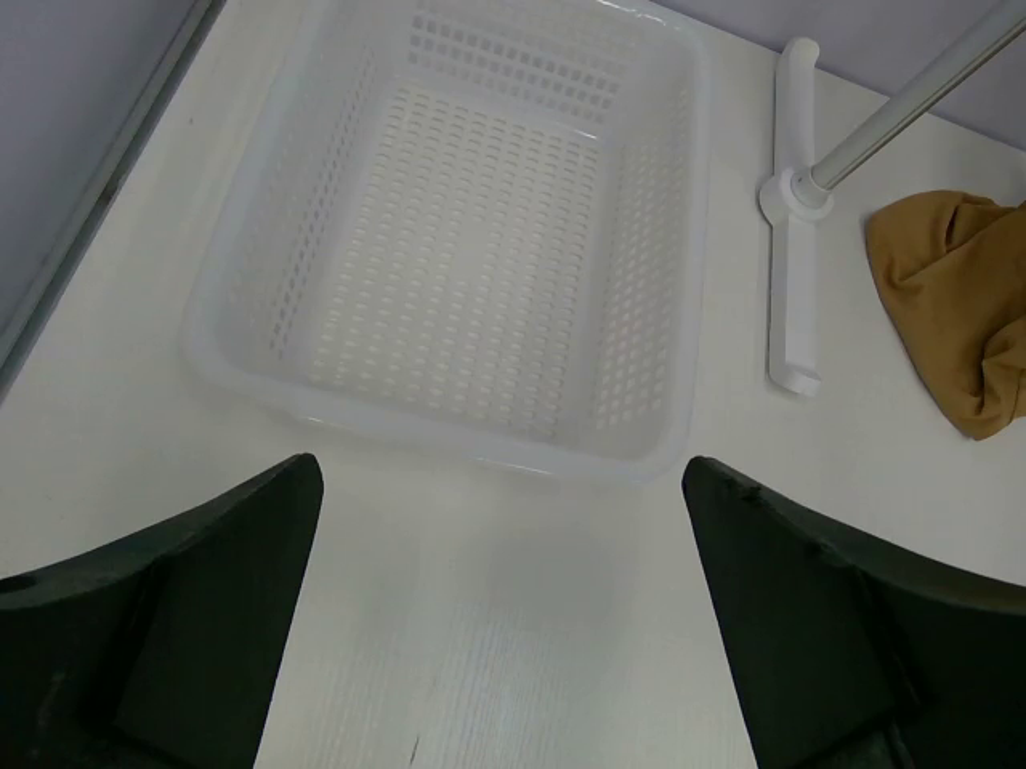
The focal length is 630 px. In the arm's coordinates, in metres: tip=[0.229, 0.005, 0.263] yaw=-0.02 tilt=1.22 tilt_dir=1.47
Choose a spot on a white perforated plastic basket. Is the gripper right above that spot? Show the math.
White perforated plastic basket: pixel (454, 263)
Spot straight below the gripper: (412, 559)
Error right in the picture ≈ 0.016 m
Error up in the picture ≈ 0.207 m
Picture right, in the arm's axes = (cos(yaw), sin(yaw)) = (cos(-0.02), sin(-0.02)) = (1.000, -0.020)
Picture up, in the arm's axes = (-sin(yaw), cos(yaw)) = (0.020, 1.000)
Move = error right × picture right + error up × picture up = 0.016 × (1.000, -0.020) + 0.207 × (0.020, 1.000) = (0.020, 0.207) m
Target = tip + move = (0.229, 0.005) + (0.020, 0.207) = (0.249, 0.212) m
Distance to move = √(0.020² + 0.207²) = 0.208 m
Lined up (within 0.02 m)? 0.208 ≥ 0.02, so no
